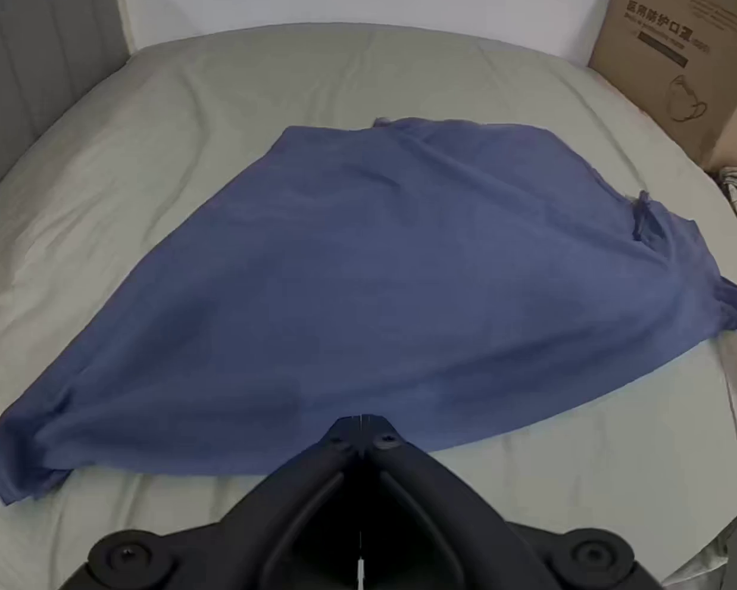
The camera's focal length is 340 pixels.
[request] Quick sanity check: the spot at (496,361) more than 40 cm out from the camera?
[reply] No
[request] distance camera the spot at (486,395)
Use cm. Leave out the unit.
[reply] 20.1
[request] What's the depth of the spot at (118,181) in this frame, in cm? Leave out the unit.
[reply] 30.2
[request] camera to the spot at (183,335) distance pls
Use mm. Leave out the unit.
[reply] 210
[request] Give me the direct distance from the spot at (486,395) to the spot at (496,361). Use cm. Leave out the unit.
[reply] 2.5
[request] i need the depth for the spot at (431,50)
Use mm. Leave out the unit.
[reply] 615
